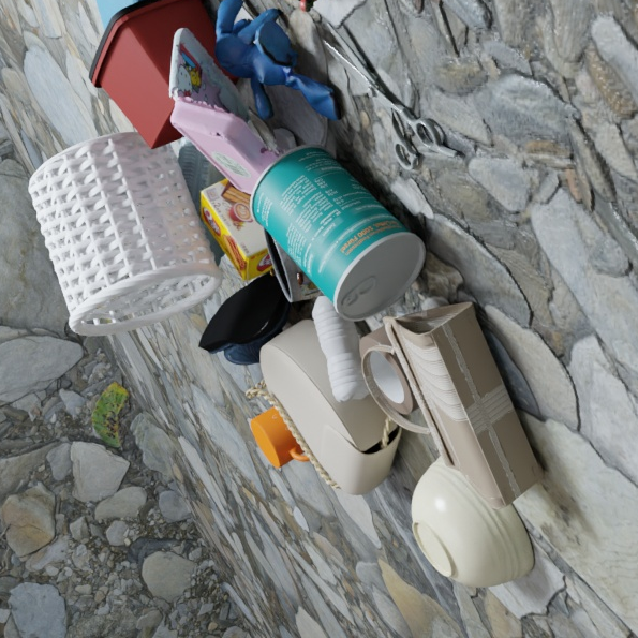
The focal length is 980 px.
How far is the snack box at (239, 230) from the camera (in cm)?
114.7
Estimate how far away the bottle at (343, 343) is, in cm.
110.8
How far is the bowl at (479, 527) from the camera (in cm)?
104.5
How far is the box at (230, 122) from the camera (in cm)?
97.6
